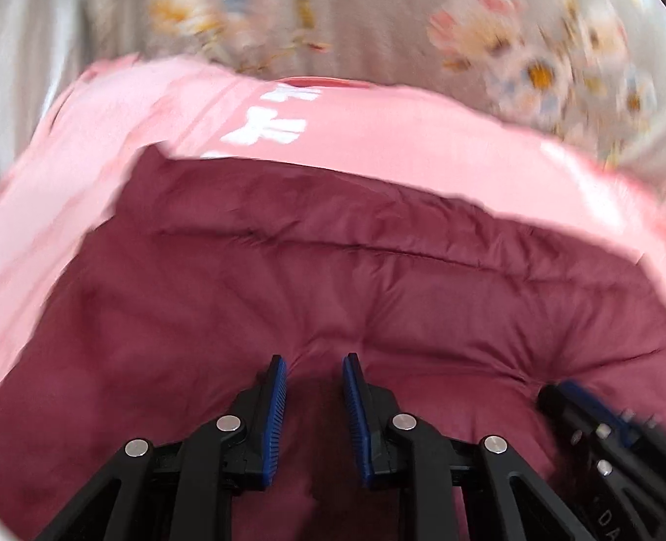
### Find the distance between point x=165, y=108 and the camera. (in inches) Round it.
approx. 13in

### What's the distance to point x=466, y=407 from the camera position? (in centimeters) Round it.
approx. 10cm

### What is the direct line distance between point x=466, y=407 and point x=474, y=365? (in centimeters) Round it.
approx. 2cm

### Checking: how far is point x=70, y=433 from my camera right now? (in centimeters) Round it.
approx. 7cm

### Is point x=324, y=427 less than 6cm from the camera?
no

